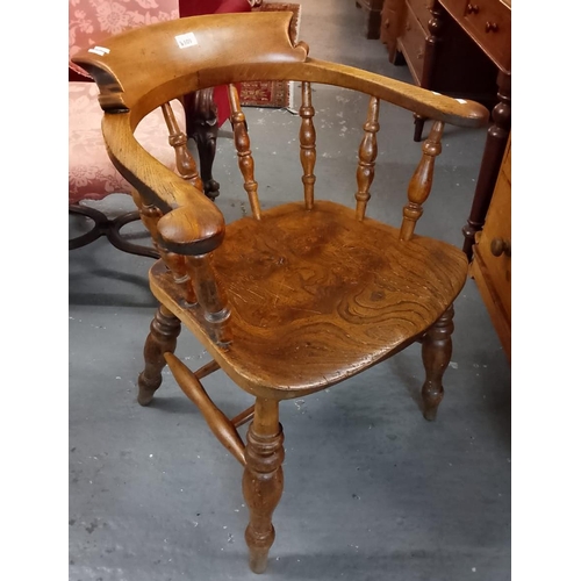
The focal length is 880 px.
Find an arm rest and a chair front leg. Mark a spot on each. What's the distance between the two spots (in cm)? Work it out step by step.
Arm rest: pixel (164, 192), depth: about 147.5 cm
Chair front leg: pixel (263, 479), depth: about 171.8 cm
Difference in the image plane: about 55.6 cm
Depth difference = 171.8 - 147.5 = 24.3 cm
Total distance = sqrt(difference in the image plane^2 + depth difference^2) = sqrt(55.6^2 + 24.3^2) = 60.7 cm
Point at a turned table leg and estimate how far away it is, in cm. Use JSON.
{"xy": [490, 162], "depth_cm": 242.8}
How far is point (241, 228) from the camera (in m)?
1.983
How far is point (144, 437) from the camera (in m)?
2.173
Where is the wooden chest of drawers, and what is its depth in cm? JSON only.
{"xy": [496, 256], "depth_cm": 231.2}
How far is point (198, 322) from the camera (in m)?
1.708
